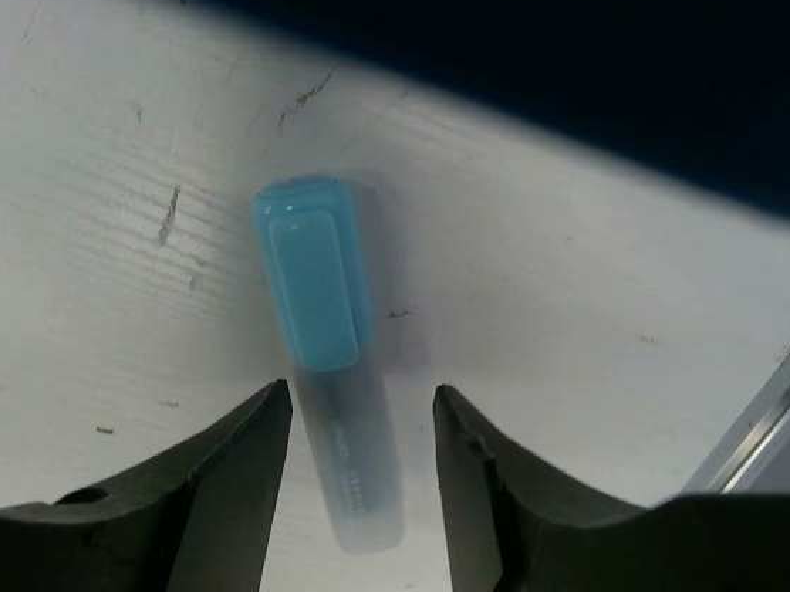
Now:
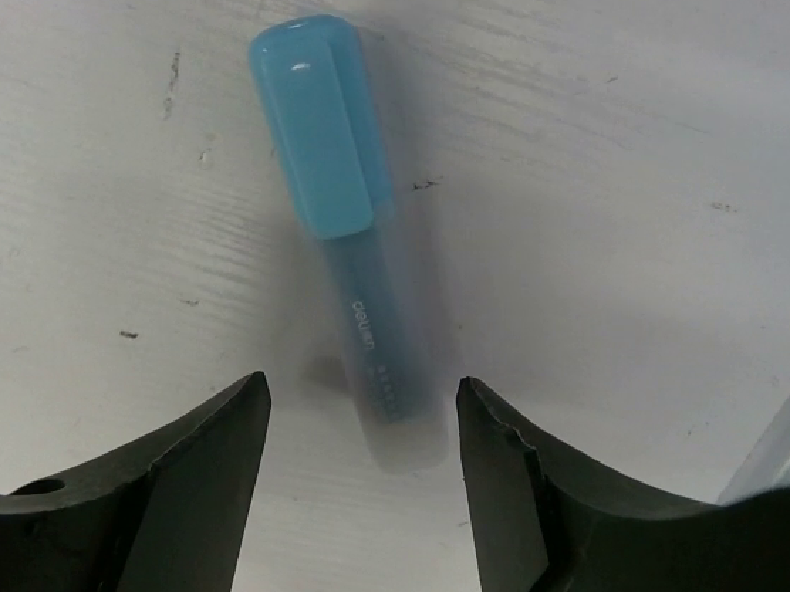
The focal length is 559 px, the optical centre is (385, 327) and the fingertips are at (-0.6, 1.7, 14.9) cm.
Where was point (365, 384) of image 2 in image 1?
[338, 487]
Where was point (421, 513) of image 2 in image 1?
[375, 582]
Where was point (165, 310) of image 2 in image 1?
[144, 409]
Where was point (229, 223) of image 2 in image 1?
[214, 338]
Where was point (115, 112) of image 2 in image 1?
[108, 237]
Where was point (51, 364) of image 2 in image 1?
[20, 454]
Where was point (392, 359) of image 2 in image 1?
[364, 467]
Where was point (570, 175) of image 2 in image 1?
[527, 311]
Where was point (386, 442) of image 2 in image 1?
[352, 531]
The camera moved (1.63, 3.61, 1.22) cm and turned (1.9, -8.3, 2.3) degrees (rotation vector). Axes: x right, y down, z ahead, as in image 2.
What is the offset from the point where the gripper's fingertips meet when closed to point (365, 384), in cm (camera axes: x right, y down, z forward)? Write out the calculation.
Same point in image 1: (338, 487)
Lens distortion: small
With the camera's turn undone = (338, 487) rotated by (-1.9, 8.3, -2.3) degrees = (426, 507)
Parallax in y = 507 - 384 = 123 px
Pixels from centre = 507 - 327 = 180 px
Depth = (focal length * move down - pixels from centre * move ahead) / parallax = (559 * 3.61 - 180 * 1.22) / 123 = (2017.99 - 219.6) / 123 = 1798.39 / 123 = 14.6 cm
Right of the camera = (x - centre x) * depth / focal length = (365 - 385) * 14.6 / 559 = -0.5 cm
Down from the camera = (y - centre y) * depth / focal length = (384 - 327) * 14.6 / 559 = 1.5 cm
From the fingertips = (right, down, depth) - fingertips = (-0.5, 1.5, 14.6) - (-0.6, 1.7, 14.9) = (0.1, -0.2, -0.3) cm
Between the fingers? yes
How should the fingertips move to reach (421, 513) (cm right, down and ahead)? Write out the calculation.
Same point in image 1: (375, 582)
Lens distortion: small
With the camera's turn undone = (375, 582) rotated by (-1.9, 8.3, -2.3) degrees = (468, 606)
Parallax in y = 606 - 513 = 93 px
Pixels from centre = 606 - 327 = 279 px
Depth = (focal length * move down - pixels from centre * move ahead) / parallax = (559 * 3.61 - 279 * 1.22) / 93 = (2017.99 - 340.38) / 93 = 1677.61 / 93 = 18.0 cm
Right of the camera = (x - centre x) * depth / focal length = (421 - 385) * 18.0 / 559 = 1.2 cm
Down from the camera = (y - centre y) * depth / focal length = (513 - 327) * 18.0 / 559 = 6.0 cm
From the fingertips = (right, down, depth) - fingertips = (1.2, 6.0, 18.0) - (-0.6, 1.7, 14.9) = (1.8, 4.3, 3.1) cm
Between the fingers? no
